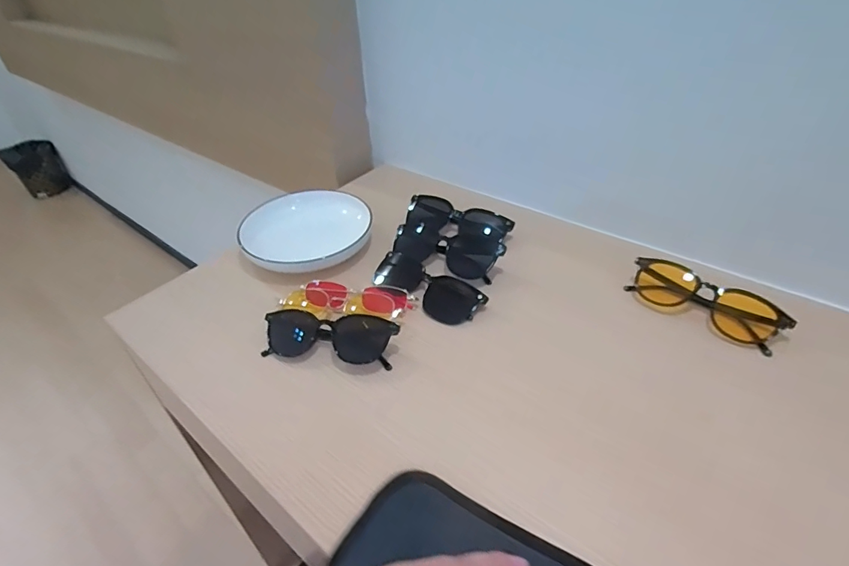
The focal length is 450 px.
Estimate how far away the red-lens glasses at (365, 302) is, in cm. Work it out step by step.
Edges: (304, 288), (417, 299)
Real size: about 12.9 cm
Size in the image = sqrt((417 - 304)^2 + (299 - 288)^2) = 114 px
Distance from the camera = focal length * real size / size in the image = 450 * 12.9 / 114 = 50.9 cm
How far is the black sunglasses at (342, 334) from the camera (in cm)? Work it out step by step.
Edges: (265, 318), (398, 332)
Real size: about 13.7 cm
Size in the image = sqrt((398 - 265)^2 + (332 - 318)^2) = 134 px
Distance from the camera = focal length * real size / size in the image = 450 * 13.7 / 134 = 46.0 cm
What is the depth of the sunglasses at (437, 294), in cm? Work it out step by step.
Edges: (379, 263), (477, 312)
Real size: about 12.3 cm
Size in the image = sqrt((477 - 379)^2 + (312 - 263)^2) = 110 px
Distance from the camera = focal length * real size / size in the image = 450 * 12.3 / 110 = 50.3 cm
